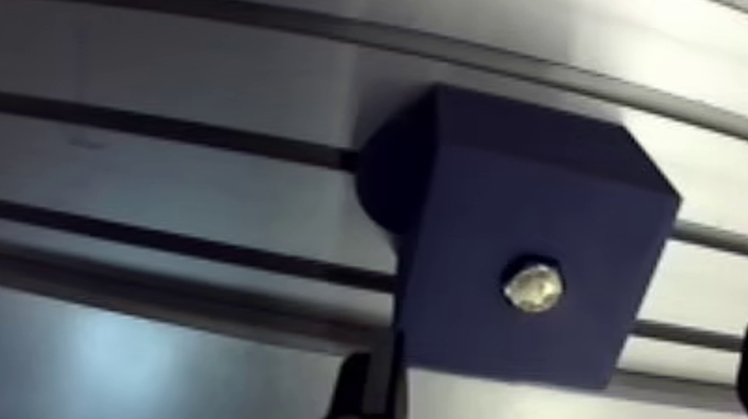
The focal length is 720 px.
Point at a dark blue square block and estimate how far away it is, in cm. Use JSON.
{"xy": [485, 205], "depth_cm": 20.4}
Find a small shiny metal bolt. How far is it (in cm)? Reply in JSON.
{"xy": [532, 285], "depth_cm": 21.5}
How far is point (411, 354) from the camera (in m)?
0.228
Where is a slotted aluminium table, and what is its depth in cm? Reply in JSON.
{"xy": [131, 21], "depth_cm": 23.7}
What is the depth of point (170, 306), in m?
0.291
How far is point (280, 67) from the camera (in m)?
0.250
